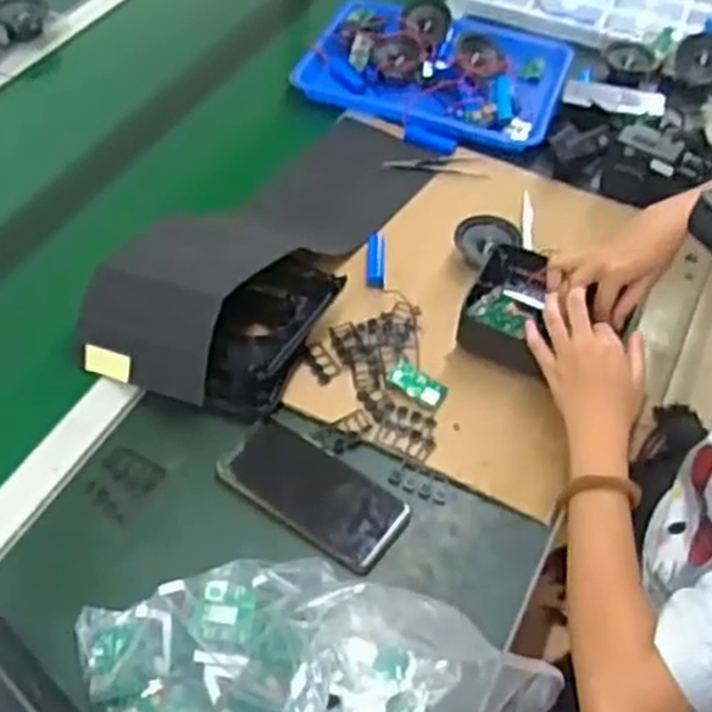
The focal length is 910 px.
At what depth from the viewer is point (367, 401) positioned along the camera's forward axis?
86.8 cm

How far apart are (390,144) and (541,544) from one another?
571mm

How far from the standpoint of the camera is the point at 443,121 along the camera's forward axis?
1159mm

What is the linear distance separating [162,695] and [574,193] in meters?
0.770

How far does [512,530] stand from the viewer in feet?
2.577

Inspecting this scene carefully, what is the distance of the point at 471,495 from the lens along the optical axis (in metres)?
0.809

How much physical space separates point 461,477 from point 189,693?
1.004 ft

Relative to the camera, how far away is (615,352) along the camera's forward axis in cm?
79.6

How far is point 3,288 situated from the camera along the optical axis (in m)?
1.023

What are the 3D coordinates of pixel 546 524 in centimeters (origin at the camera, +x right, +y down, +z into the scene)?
(16.7, 14.8, 79.4)

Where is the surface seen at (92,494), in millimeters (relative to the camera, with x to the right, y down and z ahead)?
(-231, 121, 795)

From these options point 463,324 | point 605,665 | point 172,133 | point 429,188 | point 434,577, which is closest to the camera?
point 605,665

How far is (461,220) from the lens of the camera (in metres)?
1.033

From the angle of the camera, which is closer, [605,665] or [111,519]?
[605,665]

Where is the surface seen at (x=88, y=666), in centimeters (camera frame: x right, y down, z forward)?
(-19.9, 23.1, 67.5)

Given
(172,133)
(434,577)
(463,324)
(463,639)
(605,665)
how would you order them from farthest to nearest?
(172,133), (463,324), (434,577), (605,665), (463,639)

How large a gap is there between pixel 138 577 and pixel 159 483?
0.086 meters

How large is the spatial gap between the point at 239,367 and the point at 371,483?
187 mm

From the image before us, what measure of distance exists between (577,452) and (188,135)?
2.635ft

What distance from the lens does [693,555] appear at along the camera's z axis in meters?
0.874

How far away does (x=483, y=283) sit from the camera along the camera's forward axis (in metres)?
0.901

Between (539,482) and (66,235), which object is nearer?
(539,482)

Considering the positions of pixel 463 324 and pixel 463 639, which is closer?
pixel 463 639
